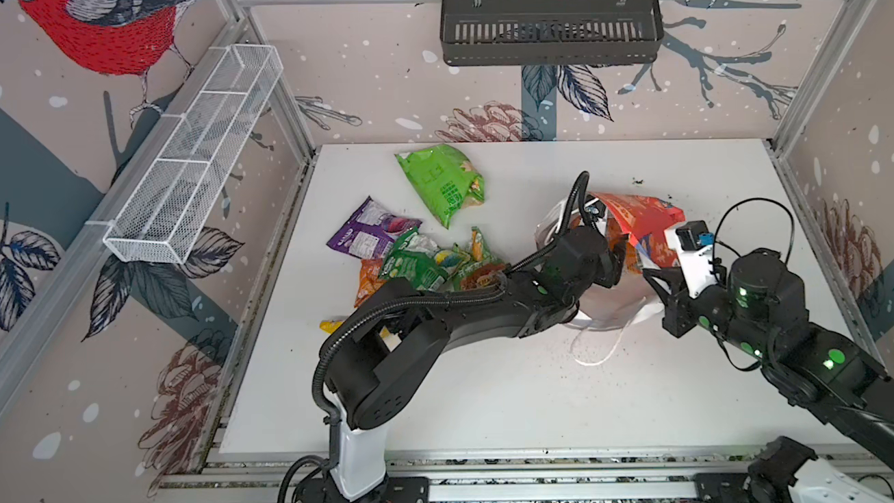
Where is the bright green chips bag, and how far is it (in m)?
(450, 181), 1.064 m
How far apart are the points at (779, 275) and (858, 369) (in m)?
0.119
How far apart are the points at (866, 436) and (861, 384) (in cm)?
4.8
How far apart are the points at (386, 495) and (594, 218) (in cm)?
51.9
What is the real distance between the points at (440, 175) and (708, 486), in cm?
73.9
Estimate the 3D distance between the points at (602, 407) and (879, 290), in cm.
57.1
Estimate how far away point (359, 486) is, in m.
0.621
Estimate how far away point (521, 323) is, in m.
0.629
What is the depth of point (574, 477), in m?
0.778
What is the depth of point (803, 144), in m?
1.187
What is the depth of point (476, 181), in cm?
109.3
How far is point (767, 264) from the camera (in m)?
0.547
